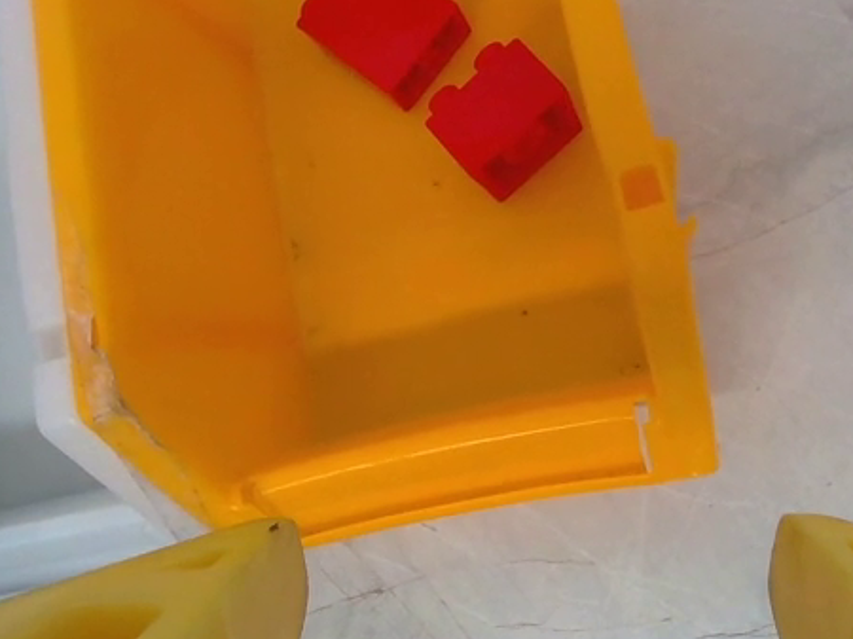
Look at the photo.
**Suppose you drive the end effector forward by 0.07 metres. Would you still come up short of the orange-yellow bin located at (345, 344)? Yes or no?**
yes

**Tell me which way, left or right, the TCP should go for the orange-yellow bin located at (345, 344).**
left

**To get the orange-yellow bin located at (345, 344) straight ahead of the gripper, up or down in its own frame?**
down

